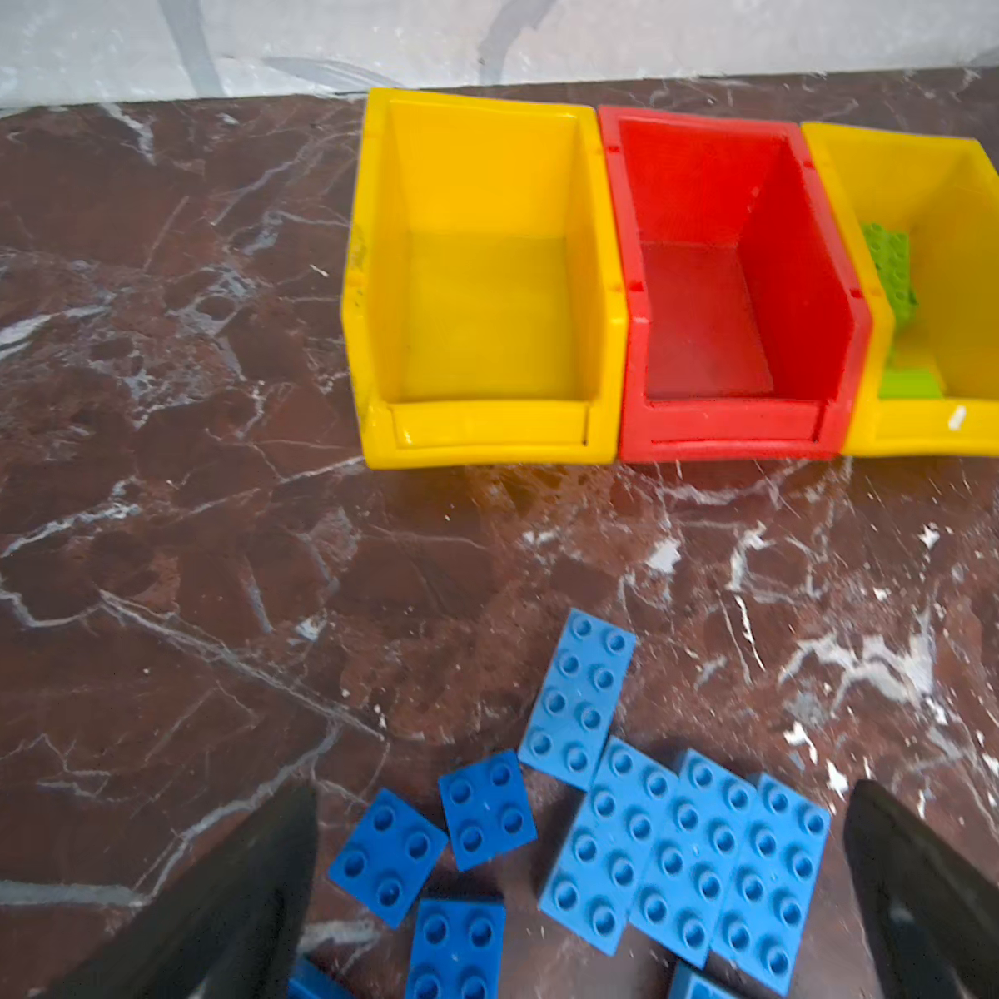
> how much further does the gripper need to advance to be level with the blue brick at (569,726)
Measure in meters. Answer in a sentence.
The blue brick at (569,726) lies ahead of the gripper tips, along the gripper axis, by 0.110 meters.
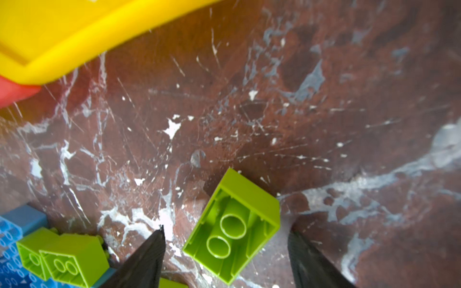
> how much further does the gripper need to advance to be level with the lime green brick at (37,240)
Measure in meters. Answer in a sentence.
The lime green brick at (37,240) lies ahead of the gripper tips, along the gripper axis, by 0.040 meters.
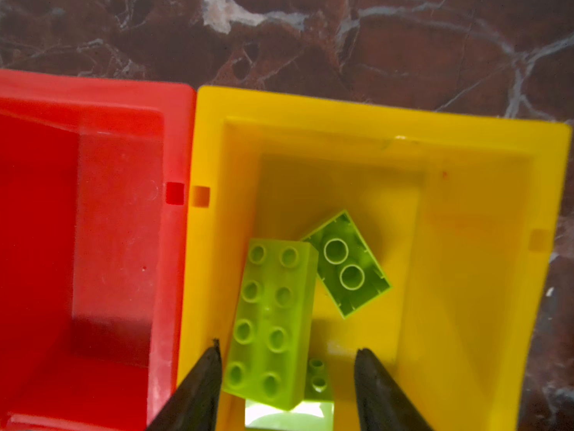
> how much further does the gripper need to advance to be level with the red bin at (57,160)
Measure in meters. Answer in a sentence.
The red bin at (57,160) lies ahead of the gripper tips, along the gripper axis, by 0.094 meters.
